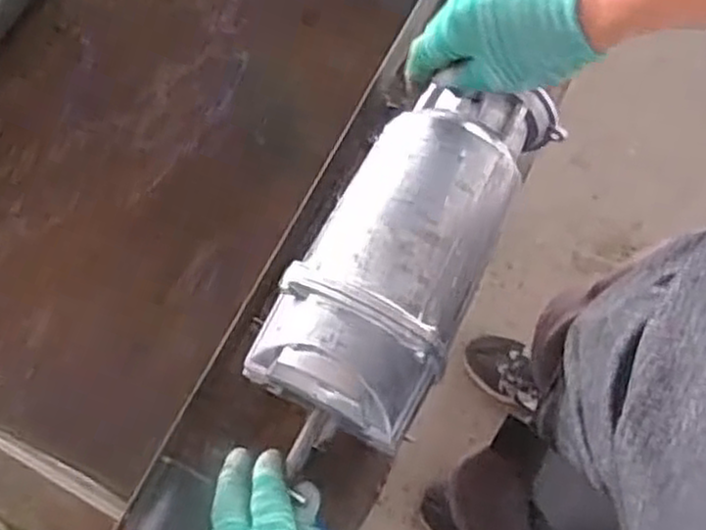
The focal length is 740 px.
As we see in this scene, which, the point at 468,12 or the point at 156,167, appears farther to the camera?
the point at 156,167

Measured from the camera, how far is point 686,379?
0.344 meters

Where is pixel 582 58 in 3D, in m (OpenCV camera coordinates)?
(0.142, -0.129, 0.447)

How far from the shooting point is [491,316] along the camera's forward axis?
146.5cm

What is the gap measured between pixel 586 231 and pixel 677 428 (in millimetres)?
1266

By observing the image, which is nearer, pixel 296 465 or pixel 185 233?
pixel 296 465

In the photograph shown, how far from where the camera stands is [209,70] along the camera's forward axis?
780 millimetres

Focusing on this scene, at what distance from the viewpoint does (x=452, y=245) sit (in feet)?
1.718

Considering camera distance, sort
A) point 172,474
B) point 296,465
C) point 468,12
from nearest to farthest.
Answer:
point 468,12
point 296,465
point 172,474

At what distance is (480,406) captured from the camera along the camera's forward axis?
142.2 cm

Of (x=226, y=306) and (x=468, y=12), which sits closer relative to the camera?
(x=468, y=12)

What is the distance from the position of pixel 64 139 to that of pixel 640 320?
22.79 inches

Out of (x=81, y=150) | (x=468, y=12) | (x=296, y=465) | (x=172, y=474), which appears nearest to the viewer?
(x=468, y=12)

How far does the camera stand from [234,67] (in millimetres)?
788

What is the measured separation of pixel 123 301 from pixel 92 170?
0.139 m

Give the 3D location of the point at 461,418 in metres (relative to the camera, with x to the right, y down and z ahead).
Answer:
(0.203, 0.283, 1.418)

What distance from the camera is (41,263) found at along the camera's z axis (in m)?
0.744

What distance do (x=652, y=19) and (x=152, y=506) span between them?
1.565ft

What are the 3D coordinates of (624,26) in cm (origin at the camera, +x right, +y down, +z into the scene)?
(16.1, -14.1, 42.5)

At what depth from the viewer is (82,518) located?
584 mm

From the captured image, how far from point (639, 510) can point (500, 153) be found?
0.299 m

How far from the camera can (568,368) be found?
1.559ft

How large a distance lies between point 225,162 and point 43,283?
22.2 centimetres
